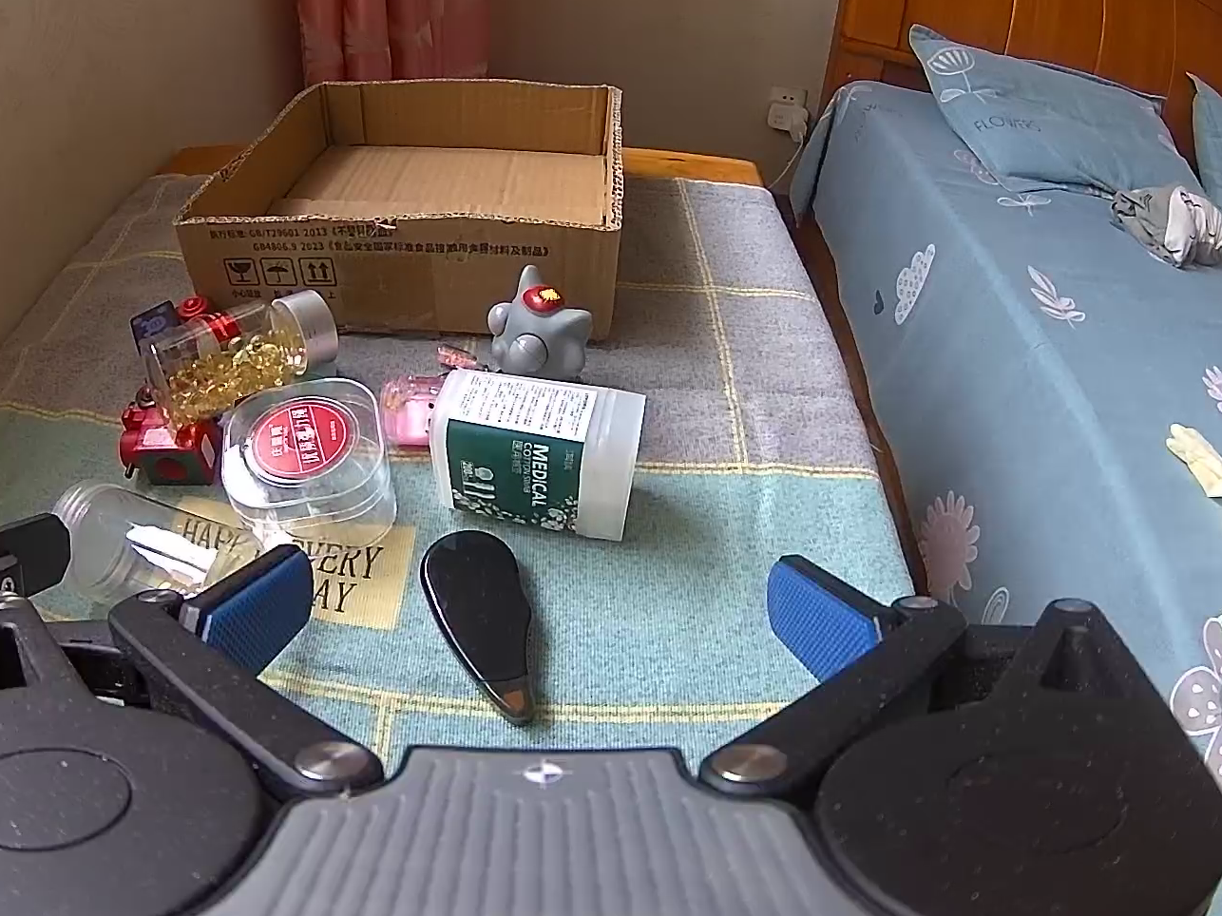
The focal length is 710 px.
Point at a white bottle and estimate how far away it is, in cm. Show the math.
Position in the image: (521, 450)
Edge pixels: (429, 435), (633, 468)
Size in pixels = √((633 − 429)² + (468 − 435)²) = 207 px
True size ≈ 8.1 cm
Depth = focal length × true size ÷ size in pixels = 710 × 8.1 ÷ 207 = 27.8 cm
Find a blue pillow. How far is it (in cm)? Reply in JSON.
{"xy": [1039, 124], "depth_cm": 94.2}
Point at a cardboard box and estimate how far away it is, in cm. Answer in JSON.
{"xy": [410, 244], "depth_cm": 35.9}
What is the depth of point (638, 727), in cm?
24.3
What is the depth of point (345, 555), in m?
0.296
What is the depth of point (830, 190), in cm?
122.3
